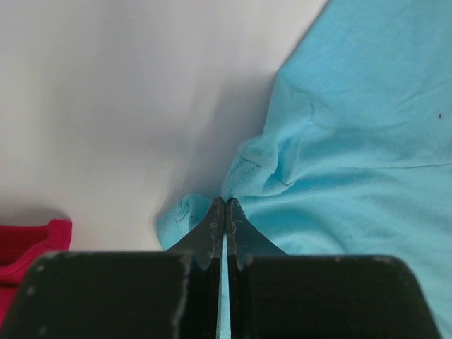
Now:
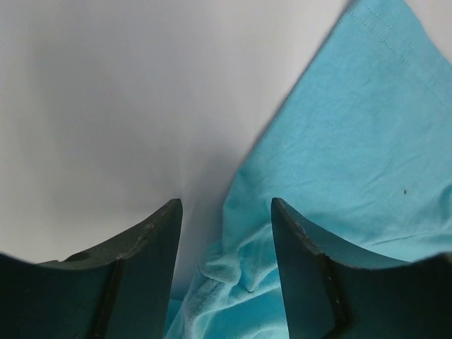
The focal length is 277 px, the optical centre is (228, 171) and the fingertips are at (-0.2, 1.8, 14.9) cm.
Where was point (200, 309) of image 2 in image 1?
[237, 186]
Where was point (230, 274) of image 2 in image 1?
[268, 159]
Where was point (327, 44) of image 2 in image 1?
out of view
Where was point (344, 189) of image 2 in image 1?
[379, 104]
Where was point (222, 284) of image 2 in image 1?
[259, 167]
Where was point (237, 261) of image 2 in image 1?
[276, 148]
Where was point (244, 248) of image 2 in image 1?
[283, 141]
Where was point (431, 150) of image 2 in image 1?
out of view
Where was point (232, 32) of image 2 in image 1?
out of view
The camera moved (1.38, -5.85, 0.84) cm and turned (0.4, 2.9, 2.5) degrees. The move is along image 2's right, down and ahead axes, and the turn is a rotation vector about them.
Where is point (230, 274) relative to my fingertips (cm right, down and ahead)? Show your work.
In image 1: (268, 159)
Lens distortion: small
Without the rotation = (268, 159) rotated by (-0.4, -2.9, -2.5) degrees = (253, 160)
Parallax in y = 160 - 274 = -114 px
Pixels from centre = 160 - 171 = -11 px
Depth = (focal length * move down - pixels from centre * move ahead) / parallax = (277 * (-5.85) - (-11) * 0.84) / (-114) = (-1620.45 - (-9.24)) / (-114) = -1611.21 / (-114) = 14.1 cm
Right of the camera = (x - centre x) * depth / focal length = (230 - 228) * 14.1 / 277 = 0.1 cm
Down from the camera = (y - centre y) * depth / focal length = (274 - 171) * 14.1 / 277 = 5.2 cm
Offset = (right, down, depth) - fingertips = (0.1, 5.2, 14.1) - (-0.2, 1.8, 14.9) = (0.3, 3.4, -0.8) cm
Is that point where the fingertips would close? maybe
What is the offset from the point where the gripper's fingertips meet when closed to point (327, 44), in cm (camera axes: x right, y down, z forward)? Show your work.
In image 1: out of view, so can't triangulate
Depth ~ 14.2 cm
Right of the camera = (x - centre x) * depth / focal length = (327 - 228) * 14.2 / 277 = 5.1 cm
Down from the camera = (y - centre y) * depth / focal length = (44 - 171) * 14.2 / 277 = -6.5 cm
Offset = (right, down, depth) - fingertips = (5.1, -6.5, 14.2) - (-0.2, 1.8, 14.9) = (5.3, -8.3, -0.7) cm
Is that point where the fingertips would close? no
